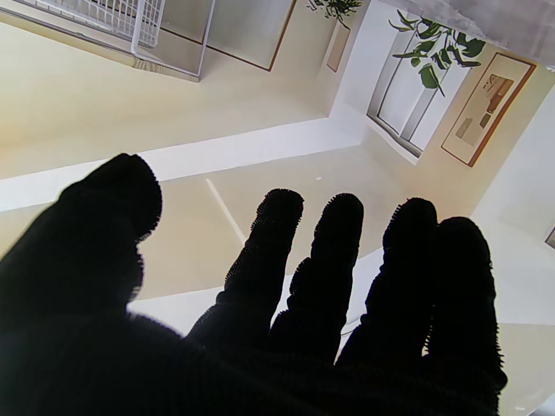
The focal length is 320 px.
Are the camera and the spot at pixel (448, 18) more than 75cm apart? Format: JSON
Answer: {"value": false}
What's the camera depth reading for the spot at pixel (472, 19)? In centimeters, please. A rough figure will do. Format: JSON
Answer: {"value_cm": 38}
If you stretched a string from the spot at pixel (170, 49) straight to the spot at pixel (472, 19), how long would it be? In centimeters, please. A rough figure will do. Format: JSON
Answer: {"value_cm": 41}
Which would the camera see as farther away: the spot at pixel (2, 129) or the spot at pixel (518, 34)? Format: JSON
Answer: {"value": "spot at pixel (2, 129)"}
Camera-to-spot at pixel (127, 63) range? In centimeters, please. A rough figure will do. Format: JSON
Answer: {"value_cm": 25}
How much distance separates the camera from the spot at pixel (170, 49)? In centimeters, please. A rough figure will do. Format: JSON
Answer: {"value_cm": 48}
